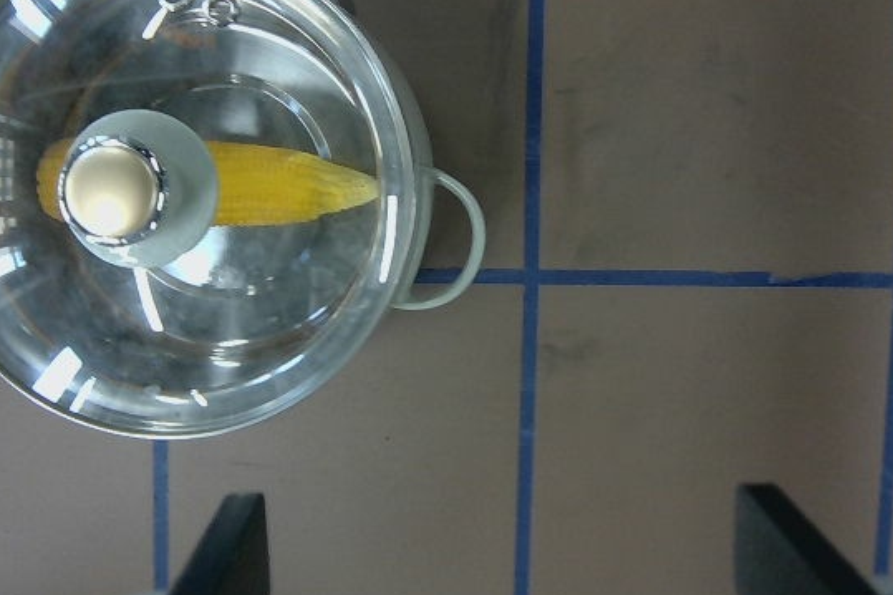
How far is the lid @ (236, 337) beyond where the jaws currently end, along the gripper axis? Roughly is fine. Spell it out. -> twenty-six centimetres
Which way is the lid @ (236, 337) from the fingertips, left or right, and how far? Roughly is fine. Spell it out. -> twelve centimetres left
